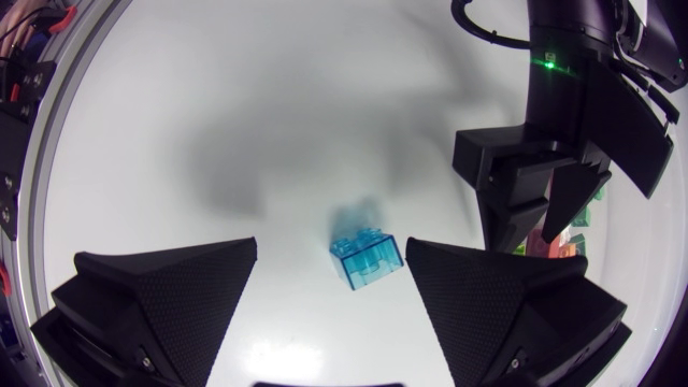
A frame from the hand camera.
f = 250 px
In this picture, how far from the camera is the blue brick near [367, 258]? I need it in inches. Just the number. 4.8
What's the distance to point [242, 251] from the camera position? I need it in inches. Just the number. 3.6
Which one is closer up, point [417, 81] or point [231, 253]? point [231, 253]
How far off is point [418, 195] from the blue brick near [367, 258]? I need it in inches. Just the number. 2.7
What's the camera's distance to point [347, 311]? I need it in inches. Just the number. 5.7
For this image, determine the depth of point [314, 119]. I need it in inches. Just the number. 6.2
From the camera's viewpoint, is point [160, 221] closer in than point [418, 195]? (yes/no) Yes.
